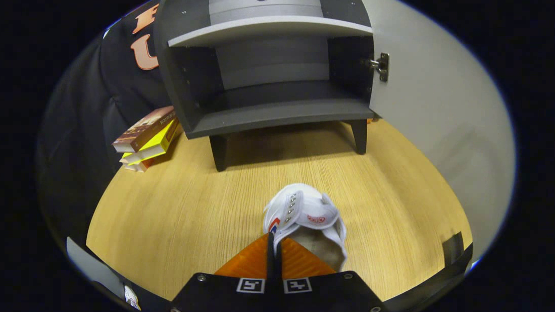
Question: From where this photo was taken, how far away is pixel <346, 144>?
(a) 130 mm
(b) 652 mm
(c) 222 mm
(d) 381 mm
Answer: (d)

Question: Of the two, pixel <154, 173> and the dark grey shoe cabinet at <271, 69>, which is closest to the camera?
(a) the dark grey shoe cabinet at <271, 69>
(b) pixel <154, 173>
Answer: (b)

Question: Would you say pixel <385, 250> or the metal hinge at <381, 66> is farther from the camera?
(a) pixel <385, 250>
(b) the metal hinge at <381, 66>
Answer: (b)

